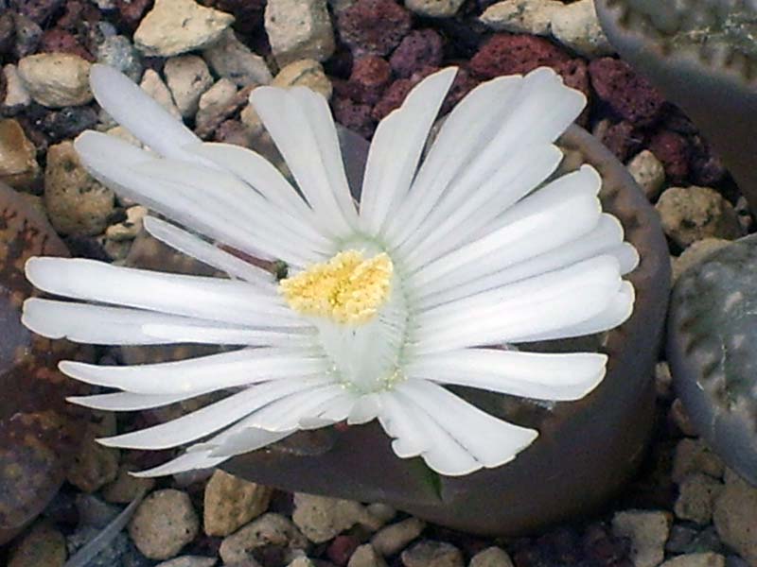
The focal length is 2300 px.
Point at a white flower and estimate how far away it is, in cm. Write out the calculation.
Position in the image: (350, 273)
Endpoints: (28, 301), (634, 249)
Span in the image = sqrt((634 - 28)^2 + (301 - 249)^2) = 608 px
Actual span ≈ 3.4 cm
Depth = focal length * actual span / span in the image = 2300 * 3.4 / 608 = 12.9 cm
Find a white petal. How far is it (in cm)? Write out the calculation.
Position in the image: (143, 326)
Endpoints: (24, 317), (310, 340)
Span in the image = sqrt((310 - 24)^2 + (340 - 317)^2) = 287 px
Actual span ≈ 1.7 cm
Depth = focal length * actual span / span in the image = 2300 * 1.7 / 287 = 13.6 cm
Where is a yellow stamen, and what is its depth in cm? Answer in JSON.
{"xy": [341, 287], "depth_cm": 12.9}
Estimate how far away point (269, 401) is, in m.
0.129
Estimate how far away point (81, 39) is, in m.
0.186
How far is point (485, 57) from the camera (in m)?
0.175
